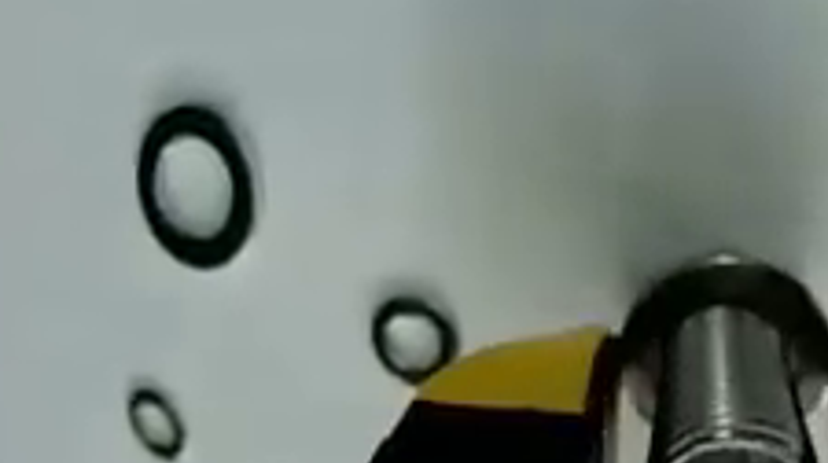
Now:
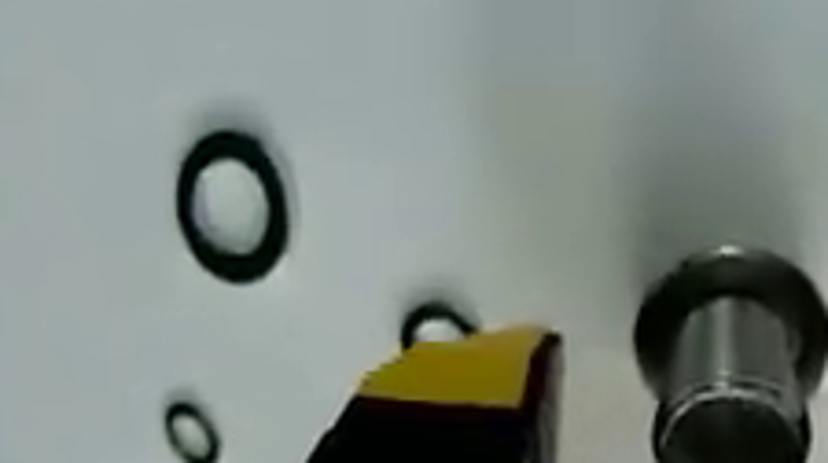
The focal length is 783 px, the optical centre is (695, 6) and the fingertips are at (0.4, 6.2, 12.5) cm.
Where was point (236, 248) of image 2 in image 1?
[198, 231]
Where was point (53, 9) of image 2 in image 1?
out of view
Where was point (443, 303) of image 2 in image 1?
[416, 298]
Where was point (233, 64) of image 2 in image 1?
[199, 34]
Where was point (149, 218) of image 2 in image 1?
[112, 197]
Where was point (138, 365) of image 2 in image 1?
[102, 349]
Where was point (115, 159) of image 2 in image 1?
[81, 134]
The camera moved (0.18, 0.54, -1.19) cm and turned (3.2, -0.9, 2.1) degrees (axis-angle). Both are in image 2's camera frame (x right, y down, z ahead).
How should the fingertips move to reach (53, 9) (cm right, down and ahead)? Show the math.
In image 1: out of view, so can't triangulate
Depth ≈ 16.5 cm
Right of the camera ≈ -18.0 cm
Down from the camera ≈ 0.1 cm
From the fingertips = (right, down, depth) - fingertips = (-18.0, 0.1, 16.5) - (0.4, 6.2, 12.5) = (-18.4, -6.1, 4.0) cm
Between the fingers? no
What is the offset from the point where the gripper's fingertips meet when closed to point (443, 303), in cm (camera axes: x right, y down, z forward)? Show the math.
In image 1: (416, 298)
Lens distortion: significant, but it mostly cancels in the depth
Corrected for the turn = (416, 298) rotated by (-3.2, 0.9, -2.1) degrees = (435, 357)
Shift in y = 357 - 303 = 54 px
Pixels from centre = 357 - 6 = 351 px
Depth = (focal length * move down - pixels from centre * move ahead) / shift = (783 * 0.54 - 351 * (-1.19)) / 54 = (422.82 - (-417.69)) / 54 = 840.51 / 54 = 15.6 cm
Right of the camera ≈ -5.5 cm
Down from the camera ≈ 6.5 cm
From the fingertips = (right, down, depth) - fingertips = (-5.5, 6.5, 15.6) - (0.4, 6.2, 12.5) = (-5.9, 0.3, 3.1) cm
Between the fingers? no
